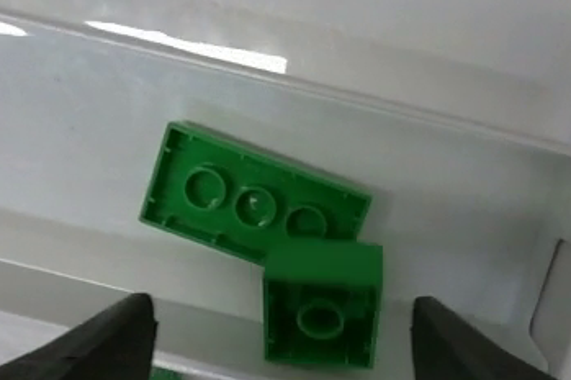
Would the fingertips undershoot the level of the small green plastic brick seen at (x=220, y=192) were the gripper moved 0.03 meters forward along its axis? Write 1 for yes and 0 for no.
1
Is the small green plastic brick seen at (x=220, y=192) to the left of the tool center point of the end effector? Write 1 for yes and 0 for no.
1
